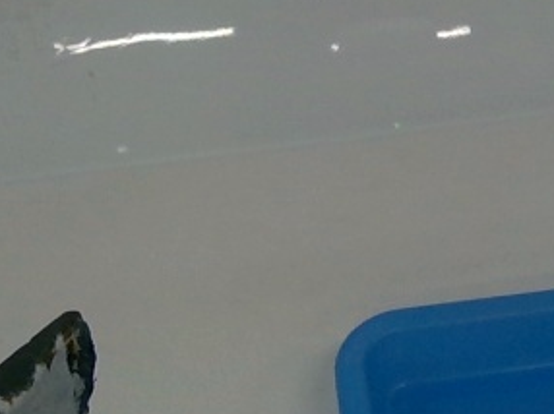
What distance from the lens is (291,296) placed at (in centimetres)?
45.2

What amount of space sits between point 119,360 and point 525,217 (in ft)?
0.838

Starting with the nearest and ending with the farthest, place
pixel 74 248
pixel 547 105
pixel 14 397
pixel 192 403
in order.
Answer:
pixel 14 397, pixel 192 403, pixel 74 248, pixel 547 105

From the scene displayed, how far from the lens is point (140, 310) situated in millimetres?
459

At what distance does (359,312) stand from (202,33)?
0.246 m

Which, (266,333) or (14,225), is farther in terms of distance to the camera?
(14,225)

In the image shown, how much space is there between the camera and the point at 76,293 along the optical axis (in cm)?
47.7

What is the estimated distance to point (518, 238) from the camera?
468 millimetres

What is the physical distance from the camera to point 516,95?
58.3 cm

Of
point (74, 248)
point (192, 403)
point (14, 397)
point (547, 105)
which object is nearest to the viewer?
point (14, 397)

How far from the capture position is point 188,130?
1.919 feet

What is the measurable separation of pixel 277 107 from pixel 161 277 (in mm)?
170

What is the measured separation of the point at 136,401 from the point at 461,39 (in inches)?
13.58

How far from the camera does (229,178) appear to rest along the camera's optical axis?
1.824 feet

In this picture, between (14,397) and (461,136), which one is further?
(461,136)

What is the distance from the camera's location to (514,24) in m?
0.568

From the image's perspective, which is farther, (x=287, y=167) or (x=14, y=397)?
(x=287, y=167)

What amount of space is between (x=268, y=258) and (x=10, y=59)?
0.242 metres

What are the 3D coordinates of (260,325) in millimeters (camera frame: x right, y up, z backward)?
(-8, -65, -436)

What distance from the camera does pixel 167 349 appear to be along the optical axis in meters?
0.431

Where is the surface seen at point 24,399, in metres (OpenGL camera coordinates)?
(-0.026, -0.020, -0.084)

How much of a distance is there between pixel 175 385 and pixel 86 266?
4.78 inches

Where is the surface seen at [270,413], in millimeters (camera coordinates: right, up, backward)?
(-3, -100, -387)
